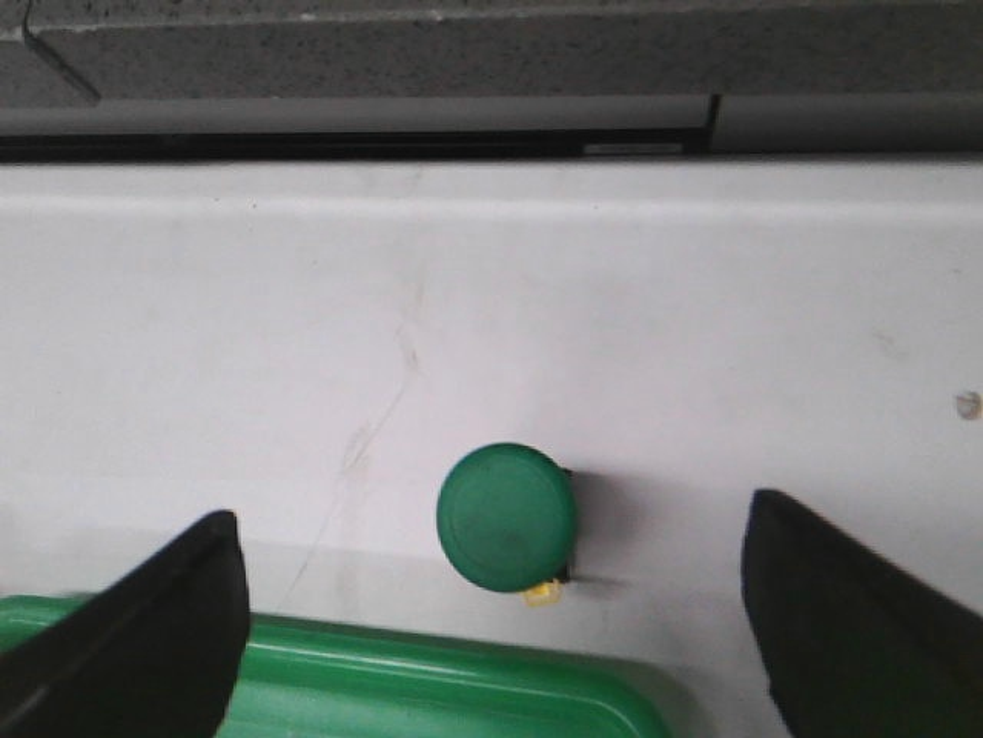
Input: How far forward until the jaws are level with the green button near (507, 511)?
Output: 7.4 centimeters.
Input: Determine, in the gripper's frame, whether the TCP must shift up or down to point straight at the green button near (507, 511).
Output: Down.
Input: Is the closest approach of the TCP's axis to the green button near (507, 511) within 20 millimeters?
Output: No.
